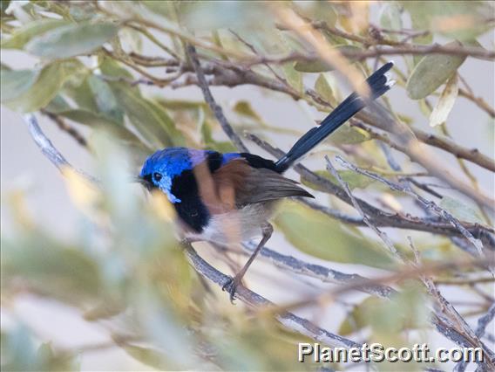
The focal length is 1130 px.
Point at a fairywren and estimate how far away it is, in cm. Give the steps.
Pixel: (240, 181)
Endpoints: (178, 216), (392, 83)
Apparent size = sqrt((392 - 178)^2 + (216 - 83)^2) = 252 px
Real size: about 13.3 cm
Depth = focal length * real size / apparent size = 1130 * 13.3 / 252 = 59.6 cm
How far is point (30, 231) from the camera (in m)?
0.30
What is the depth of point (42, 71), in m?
0.48
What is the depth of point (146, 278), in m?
0.31
